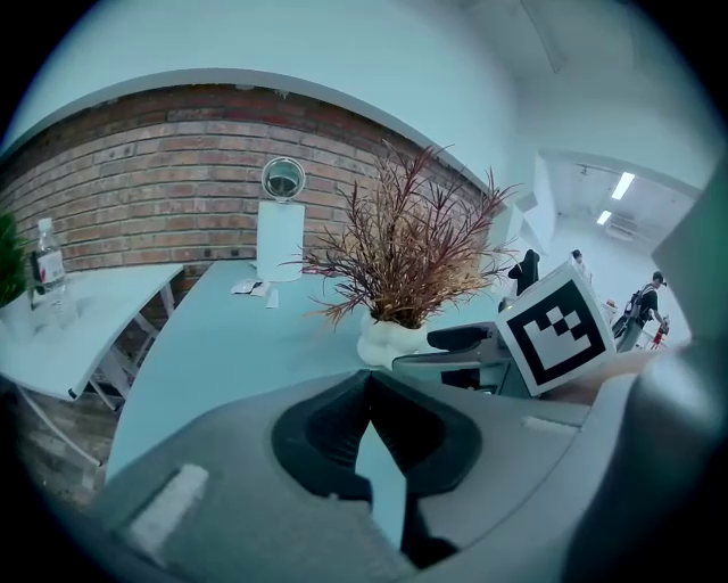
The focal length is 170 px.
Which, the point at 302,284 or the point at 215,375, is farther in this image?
the point at 302,284

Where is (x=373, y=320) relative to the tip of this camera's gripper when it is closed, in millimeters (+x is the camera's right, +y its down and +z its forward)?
(1, -15, 98)

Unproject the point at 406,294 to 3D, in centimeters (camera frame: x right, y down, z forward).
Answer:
(4.2, 0.5, 17.6)

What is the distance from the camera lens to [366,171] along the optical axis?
0.684 metres

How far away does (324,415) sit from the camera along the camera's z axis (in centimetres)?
6.2

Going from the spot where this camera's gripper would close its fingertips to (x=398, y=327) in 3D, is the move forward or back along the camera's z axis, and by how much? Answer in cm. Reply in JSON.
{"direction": "forward", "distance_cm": 8.9}

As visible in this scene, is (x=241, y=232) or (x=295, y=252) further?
(x=241, y=232)

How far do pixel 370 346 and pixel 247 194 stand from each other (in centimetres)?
66.1

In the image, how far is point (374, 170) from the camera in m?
0.701

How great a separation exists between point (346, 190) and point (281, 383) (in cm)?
73.5

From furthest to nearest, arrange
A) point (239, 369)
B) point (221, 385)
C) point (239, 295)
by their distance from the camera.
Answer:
1. point (239, 295)
2. point (239, 369)
3. point (221, 385)

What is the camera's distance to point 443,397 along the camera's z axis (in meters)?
0.068

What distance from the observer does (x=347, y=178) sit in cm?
65.9

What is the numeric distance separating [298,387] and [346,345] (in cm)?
19.9

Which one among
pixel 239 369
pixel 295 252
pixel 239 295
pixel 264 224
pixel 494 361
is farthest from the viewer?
pixel 295 252

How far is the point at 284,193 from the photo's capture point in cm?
46.3

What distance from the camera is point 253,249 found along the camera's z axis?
0.583 metres

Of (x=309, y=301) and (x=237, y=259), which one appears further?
(x=237, y=259)

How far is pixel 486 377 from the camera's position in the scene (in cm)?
11.4

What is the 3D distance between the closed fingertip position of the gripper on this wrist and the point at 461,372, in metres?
0.071

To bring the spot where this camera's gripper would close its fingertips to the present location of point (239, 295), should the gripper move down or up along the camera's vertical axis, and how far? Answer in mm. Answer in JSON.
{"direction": "up", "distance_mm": 39}

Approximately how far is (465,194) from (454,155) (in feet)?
1.345

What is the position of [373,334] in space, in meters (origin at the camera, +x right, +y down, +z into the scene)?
(0.009, 0.057, 0.212)

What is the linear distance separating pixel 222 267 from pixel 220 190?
0.894 ft

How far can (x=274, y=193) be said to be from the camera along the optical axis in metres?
0.453

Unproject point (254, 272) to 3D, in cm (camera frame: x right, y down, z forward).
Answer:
(-34.7, -5.1, 47.6)

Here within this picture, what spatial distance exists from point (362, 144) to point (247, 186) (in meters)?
0.504
